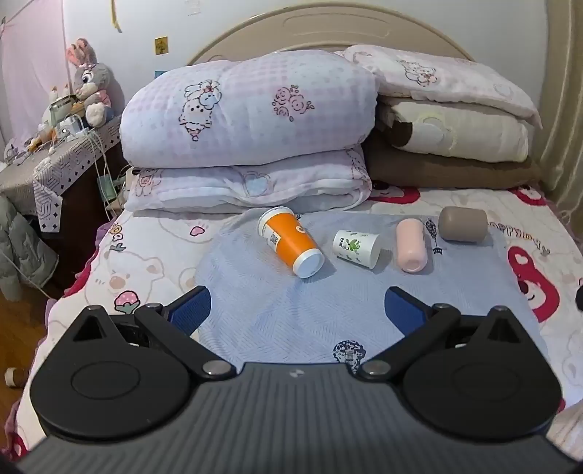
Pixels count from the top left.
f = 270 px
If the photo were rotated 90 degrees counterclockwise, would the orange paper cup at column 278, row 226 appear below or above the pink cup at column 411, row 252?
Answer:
below
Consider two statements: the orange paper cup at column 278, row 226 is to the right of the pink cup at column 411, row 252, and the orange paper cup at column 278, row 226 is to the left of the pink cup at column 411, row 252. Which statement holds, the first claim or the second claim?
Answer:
the second claim
